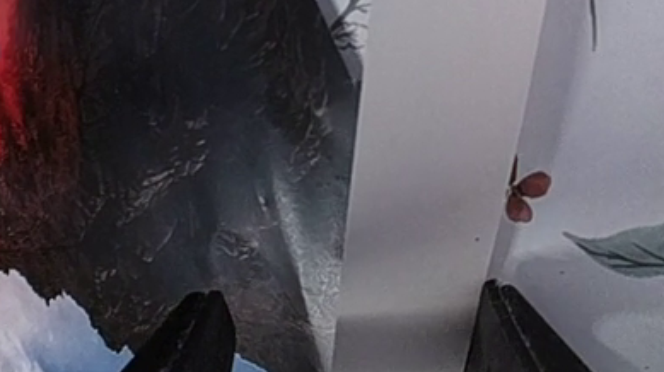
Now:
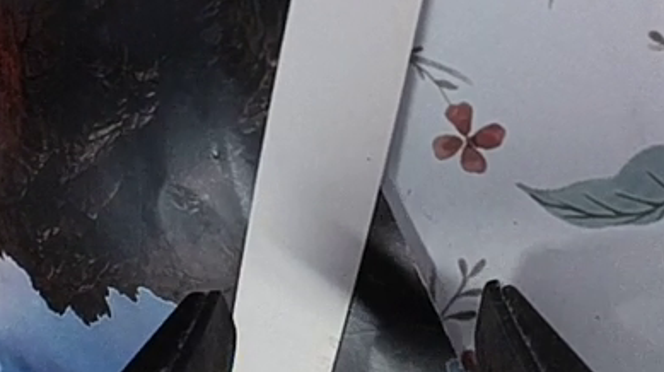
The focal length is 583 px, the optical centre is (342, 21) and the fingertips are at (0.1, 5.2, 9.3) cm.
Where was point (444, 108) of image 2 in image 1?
[488, 157]
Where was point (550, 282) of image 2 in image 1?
[597, 331]
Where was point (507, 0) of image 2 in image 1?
[550, 46]
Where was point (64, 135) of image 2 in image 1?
[119, 180]
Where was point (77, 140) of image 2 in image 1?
[132, 186]
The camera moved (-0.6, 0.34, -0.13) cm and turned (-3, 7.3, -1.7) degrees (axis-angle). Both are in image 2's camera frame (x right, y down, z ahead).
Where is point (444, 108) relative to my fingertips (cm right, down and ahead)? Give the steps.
Match in image 1: (488, 157)
Lens distortion: too large to triangulate
Depth by eye: about 10.1 cm
Right of the camera = (x - centre x) * depth / focal length = (444 - 342) * 10.1 / 583 = 1.8 cm
Down from the camera = (y - centre y) * depth / focal length = (108 - 21) * 10.1 / 583 = 1.5 cm
From the fingertips = (right, down, depth) - fingertips = (1.8, 1.5, 10.1) - (0.1, 5.2, 9.3) = (1.7, -3.7, 0.8) cm
Between the fingers? no
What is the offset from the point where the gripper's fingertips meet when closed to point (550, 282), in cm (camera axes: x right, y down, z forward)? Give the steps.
Match in image 1: (597, 331)
Lens distortion: too large to triangulate
Depth by eye: about 9.3 cm
Right of the camera: about 3.7 cm
Down from the camera: about 4.7 cm
From the fingertips = (right, down, depth) - fingertips = (3.7, 4.7, 9.3) - (0.1, 5.2, 9.3) = (3.6, -0.5, 0.0) cm
Between the fingers? maybe
